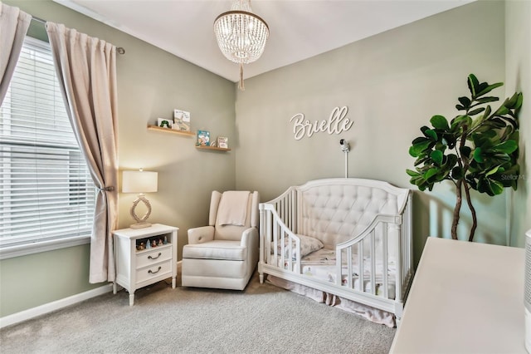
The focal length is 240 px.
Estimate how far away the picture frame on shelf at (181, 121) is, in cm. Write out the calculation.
Edge pixels: (182, 110), (182, 130)
True span ~ 25.9 cm
Apparent span = 130 - 110 = 20 px
Distance from the camera = focal length * true span / apparent span = 240 * 25.9 / 20 = 310.8 cm
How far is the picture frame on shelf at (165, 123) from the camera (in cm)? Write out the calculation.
Edge pixels: (156, 120), (173, 123)
True span ~ 20.4 cm
Apparent span = sqrt((173 - 156)**2 + (123 - 120)**2) = 17 px
Distance from the camera = focal length * true span / apparent span = 240 * 20.4 / 17 = 288.0 cm
